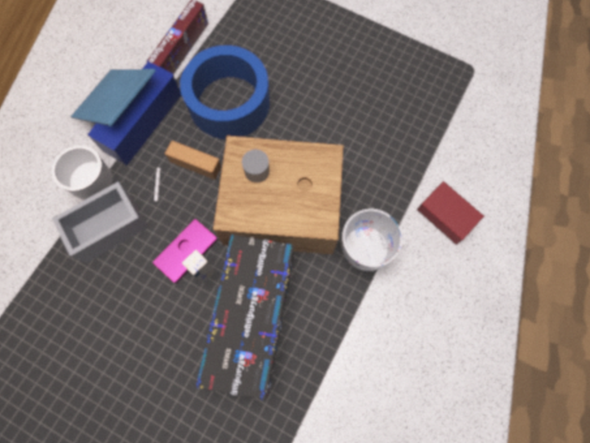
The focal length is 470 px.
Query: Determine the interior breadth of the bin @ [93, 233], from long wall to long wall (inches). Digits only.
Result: 1.5
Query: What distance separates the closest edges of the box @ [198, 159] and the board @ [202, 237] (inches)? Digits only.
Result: 2.1
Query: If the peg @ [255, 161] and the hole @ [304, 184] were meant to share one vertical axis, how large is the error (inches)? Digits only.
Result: 2.0
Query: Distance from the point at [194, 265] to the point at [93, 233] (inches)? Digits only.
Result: 5.7
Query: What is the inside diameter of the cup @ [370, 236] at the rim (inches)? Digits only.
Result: 2.3
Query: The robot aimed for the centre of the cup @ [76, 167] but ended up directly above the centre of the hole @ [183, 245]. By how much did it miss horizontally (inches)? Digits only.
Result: 5.6
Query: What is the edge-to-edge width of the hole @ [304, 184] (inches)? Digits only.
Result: 0.6
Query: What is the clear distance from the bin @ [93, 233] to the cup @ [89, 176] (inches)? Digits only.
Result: 0.5
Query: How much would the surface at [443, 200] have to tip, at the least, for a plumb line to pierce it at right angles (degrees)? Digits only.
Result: 0
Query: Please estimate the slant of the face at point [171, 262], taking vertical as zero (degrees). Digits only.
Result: 90
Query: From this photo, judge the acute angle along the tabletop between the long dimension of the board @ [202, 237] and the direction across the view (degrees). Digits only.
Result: 49
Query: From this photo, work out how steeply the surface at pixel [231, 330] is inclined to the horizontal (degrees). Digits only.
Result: 0
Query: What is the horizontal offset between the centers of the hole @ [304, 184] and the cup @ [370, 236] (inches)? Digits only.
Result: 3.4
